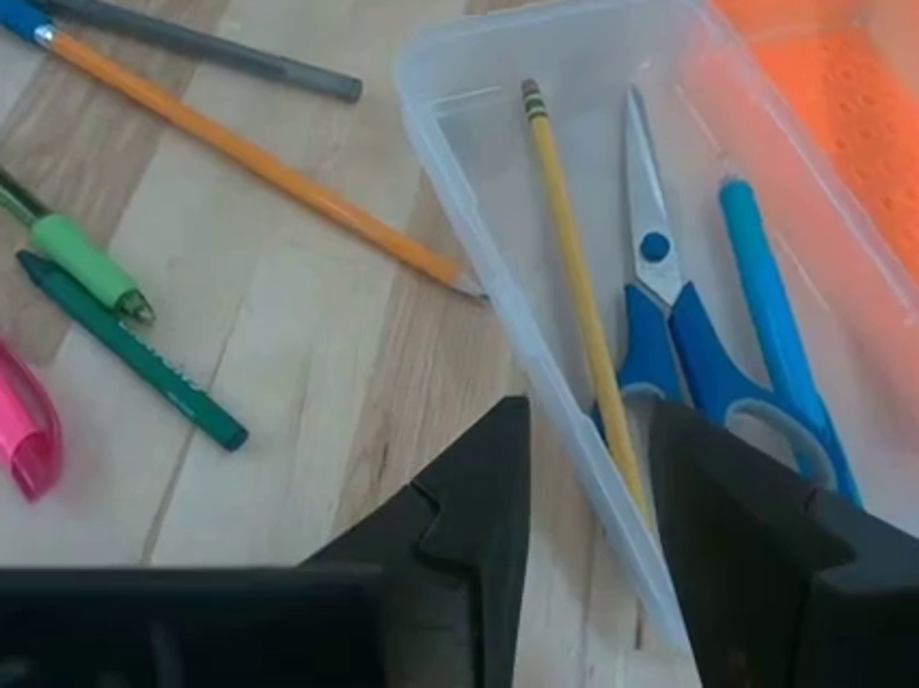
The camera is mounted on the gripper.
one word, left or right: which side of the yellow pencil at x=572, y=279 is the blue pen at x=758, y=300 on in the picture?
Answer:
Right.
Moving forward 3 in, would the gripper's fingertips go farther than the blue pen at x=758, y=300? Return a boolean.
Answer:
False
